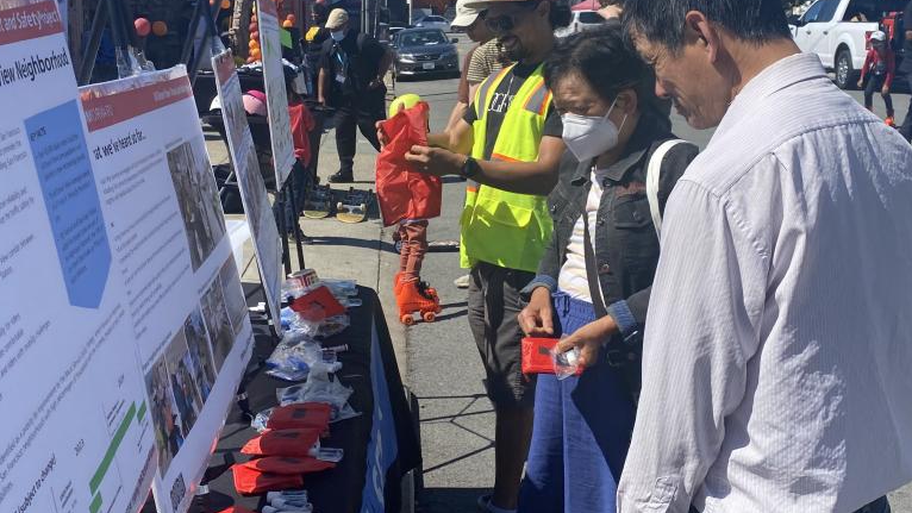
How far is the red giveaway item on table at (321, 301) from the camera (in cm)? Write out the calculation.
Opposite edges: (299, 317), (337, 296)
Physical size ≈ 14.5 cm
Size in pixels = sqrt((337 - 299)^2 + (317 - 296)^2) = 43 px
Focal length ≈ 1000 px
Distance = focal length * physical size / size in pixels = 1000 * 14.5 / 43 = 337.2 cm
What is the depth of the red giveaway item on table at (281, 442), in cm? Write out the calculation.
Opposite edges: (244, 444), (320, 442)
Physical size ≈ 17.8 cm
Size in pixels = sqrt((320 - 244)^2 + (444 - 442)^2) = 76 px
Distance = focal length * physical size / size in pixels = 1000 * 17.8 / 76 = 234.2 cm
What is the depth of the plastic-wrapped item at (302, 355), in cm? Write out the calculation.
Opposite edges: (268, 374), (332, 352)
Physical size ≈ 20.2 cm
Size in pixels = sqrt((332 - 268)^2 + (374 - 352)^2) = 68 px
Distance = focal length * physical size / size in pixels = 1000 * 20.2 / 68 = 297.1 cm
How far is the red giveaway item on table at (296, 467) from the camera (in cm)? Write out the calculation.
Opposite edges: (246, 464), (337, 464)
Physical size ≈ 20.8 cm
Size in pixels = 337 - 246 = 91 px
Distance = focal length * physical size / size in pixels = 1000 * 20.8 / 91 = 228.6 cm
